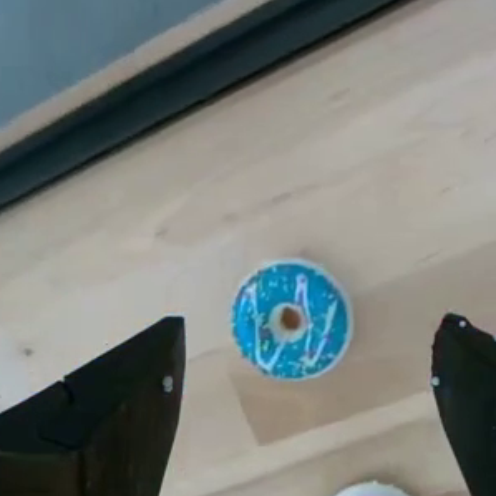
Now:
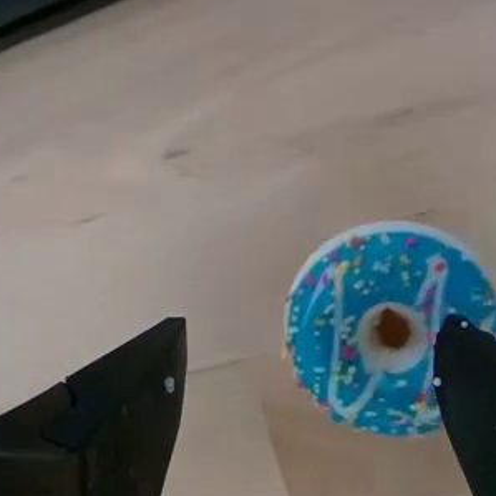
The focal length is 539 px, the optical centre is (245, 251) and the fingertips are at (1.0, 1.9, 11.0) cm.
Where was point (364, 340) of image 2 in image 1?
[274, 326]
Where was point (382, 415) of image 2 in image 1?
[285, 365]
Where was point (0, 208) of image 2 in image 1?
[65, 275]
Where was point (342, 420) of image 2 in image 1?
[267, 373]
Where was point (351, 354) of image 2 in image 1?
[265, 333]
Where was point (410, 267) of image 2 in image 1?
[288, 282]
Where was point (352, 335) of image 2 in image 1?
[265, 323]
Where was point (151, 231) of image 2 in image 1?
[152, 279]
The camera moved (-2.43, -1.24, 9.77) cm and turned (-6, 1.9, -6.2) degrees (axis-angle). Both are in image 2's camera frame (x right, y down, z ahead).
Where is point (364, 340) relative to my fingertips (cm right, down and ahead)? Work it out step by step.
In image 1: (274, 326)
Lens distortion: small
With the camera's turn undone = (274, 326) rotated by (6, -1.9, 6.2) degrees = (251, 271)
Shift in x = 251 - 364 = -113 px
Pixels from centre = 251 - 245 = 6 px
Depth = (focal length × move right - pixels from centre × move ahead) / shift = (539 × (-2.43) - 6 × 9.77) / (-113) = (-1309.77 - 58.62) / (-113) = -1368.39 / (-113) = 12.1 cm
Right of the camera = (x - centre x) × depth / focal length = (364 - 245) × 12.1 / 539 = 2.7 cm
Down from the camera = (y - centre y) × depth / focal length = (340 - 251) × 12.1 / 539 = 2.0 cm
Offset = (right, down, depth) - fingertips = (2.7, 2.0, 12.1) - (1.0, 1.9, 11.0) = (1.7, 0.1, 1.1) cm
Between the fingers? maybe
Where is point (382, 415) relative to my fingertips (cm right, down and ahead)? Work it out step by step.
In image 1: (285, 365)
Lens distortion: small
With the camera's turn undone = (285, 365) rotated by (6, -1.9, 6.2) degrees = (257, 310)
Shift in x = 257 - 382 = -125 px
Pixels from centre = 257 - 245 = 12 px
Depth = (focal length × move right - pixels from centre × move ahead) / shift = (539 × (-2.43) - 12 × 9.77) / (-125) = (-1309.77 - 117.24) / (-125) = -1427.01 / (-125) = 11.4 cm
Right of the camera = (x - centre x) × depth / focal length = (382 - 245) × 11.4 / 539 = 2.9 cm
Down from the camera = (y - centre y) × depth / focal length = (415 - 251) × 11.4 / 539 = 3.5 cm
Offset = (right, down, depth) - fingertips = (2.9, 3.5, 11.4) - (1.0, 1.9, 11.0) = (1.9, 1.6, 0.4) cm
Between the fingers? maybe
